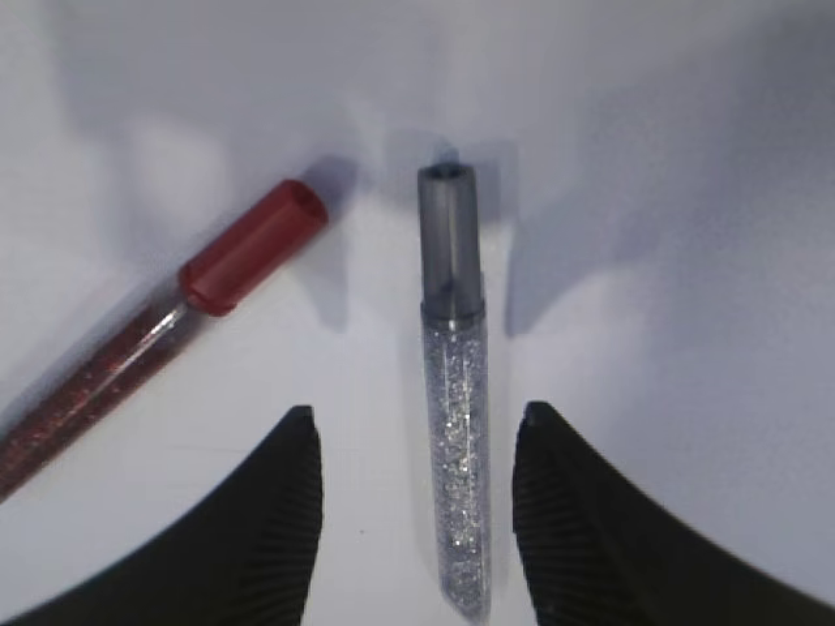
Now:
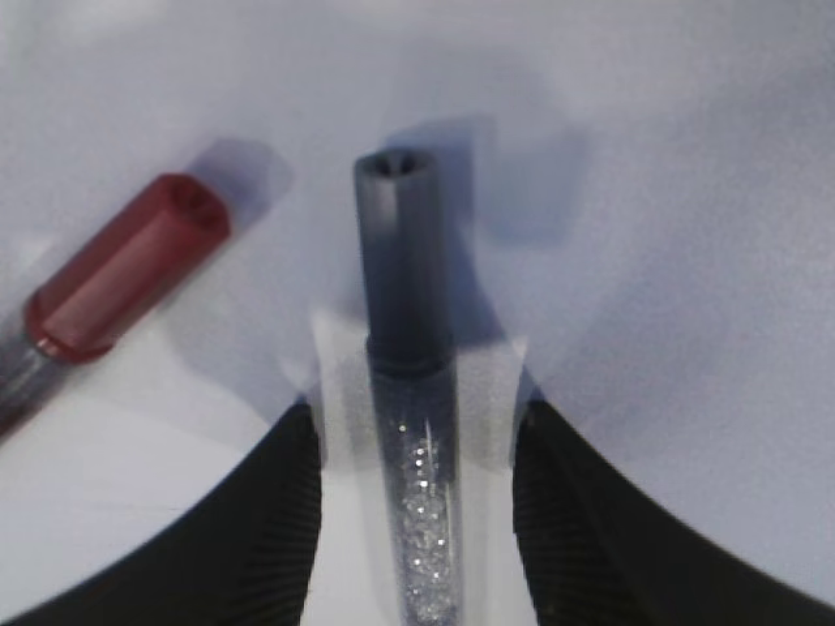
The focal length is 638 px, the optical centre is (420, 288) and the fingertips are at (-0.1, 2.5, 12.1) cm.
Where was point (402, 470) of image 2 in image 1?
[445, 406]
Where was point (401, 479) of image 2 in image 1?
[443, 414]
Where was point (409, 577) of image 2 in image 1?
[447, 504]
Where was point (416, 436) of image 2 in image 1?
[456, 377]
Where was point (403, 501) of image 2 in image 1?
[445, 434]
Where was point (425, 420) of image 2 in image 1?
[463, 364]
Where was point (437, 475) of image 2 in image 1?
[472, 411]
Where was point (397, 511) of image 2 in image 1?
[439, 443]
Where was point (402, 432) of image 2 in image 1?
[445, 374]
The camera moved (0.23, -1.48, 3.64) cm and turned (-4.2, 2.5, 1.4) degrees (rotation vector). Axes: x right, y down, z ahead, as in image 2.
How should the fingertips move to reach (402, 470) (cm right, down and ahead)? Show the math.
Same point in image 1: (445, 406)
Lens distortion: small
With the camera's turn undone = (445, 406) rotated by (4.2, -2.5, -1.4) degrees = (419, 358)
Shift in y = 358 - 470 = -112 px
Pixels from centre = 358 - 288 = 70 px
Depth = (focal length × move down - pixels from centre × move ahead) / shift = (638 × (-1.48) - 70 × 3.64) / (-112) = (-944.24 - 254.8) / (-112) = -1199.04 / (-112) = 10.7 cm
Right of the camera = (x - centre x) × depth / focal length = (402 - 420) × 10.7 / 638 = -0.3 cm
Down from the camera = (y - centre y) × depth / focal length = (470 - 288) × 10.7 / 638 = 3.1 cm
Offset = (right, down, depth) - fingertips = (-0.3, 3.1, 10.7) - (-0.1, 2.5, 12.1) = (-0.2, 0.6, -1.4) cm
Would closing now pinch that exact spot? yes
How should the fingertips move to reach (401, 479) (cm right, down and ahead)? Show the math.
Same point in image 1: (443, 414)
Lens distortion: small
With the camera's turn undone = (443, 414) rotated by (4.2, -2.5, -1.4) degrees = (418, 366)
Shift in y = 366 - 479 = -113 px
Pixels from centre = 366 - 288 = 78 px
Depth = (focal length × move down - pixels from centre × move ahead) / shift = (638 × (-1.48) - 78 × 3.64) / (-113) = (-944.24 - 283.92) / (-113) = -1228.16 / (-113) = 10.9 cm
Right of the camera = (x - centre x) × depth / focal length = (401 - 420) × 10.9 / 638 = -0.3 cm
Down from the camera = (y - centre y) × depth / focal length = (479 - 288) × 10.9 / 638 = 3.3 cm
Offset = (right, down, depth) - fingertips = (-0.3, 3.3, 10.9) - (-0.1, 2.5, 12.1) = (-0.2, 0.8, -1.2) cm
Would closing now pinch that exact spot? yes
